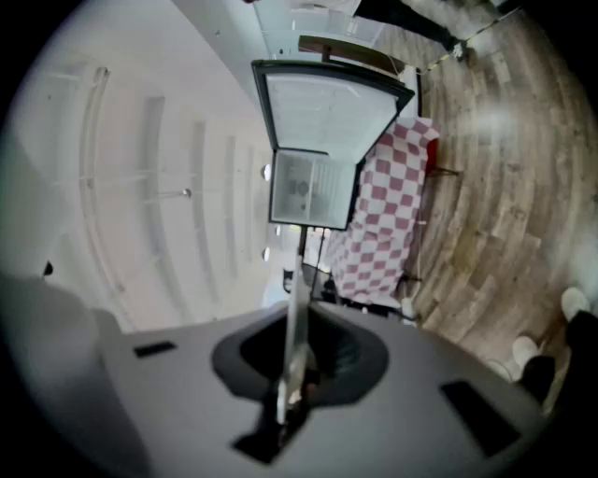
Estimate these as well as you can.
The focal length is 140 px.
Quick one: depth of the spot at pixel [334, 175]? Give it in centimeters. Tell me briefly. The spot at pixel [334, 175] appears at a camera distance of 87.1 centimeters.
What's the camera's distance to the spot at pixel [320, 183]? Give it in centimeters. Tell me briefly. The spot at pixel [320, 183] has a depth from the camera of 89.2 centimeters.
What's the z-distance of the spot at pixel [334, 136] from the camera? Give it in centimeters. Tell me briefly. From the lens, the spot at pixel [334, 136] is about 48.8 centimeters away.
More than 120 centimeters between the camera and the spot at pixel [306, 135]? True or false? false
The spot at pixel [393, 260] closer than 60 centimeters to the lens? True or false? false
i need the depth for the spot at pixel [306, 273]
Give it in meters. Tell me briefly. The z-distance from the camera to the spot at pixel [306, 273] is 1.260 meters.
